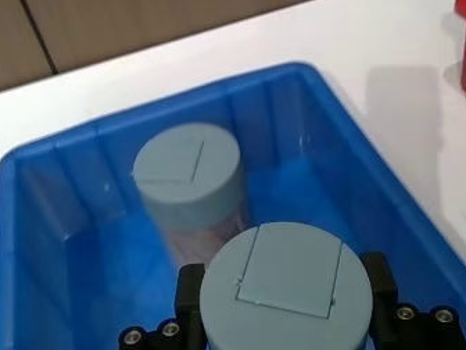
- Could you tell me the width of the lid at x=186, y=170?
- 4 cm
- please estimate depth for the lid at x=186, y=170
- 24 cm
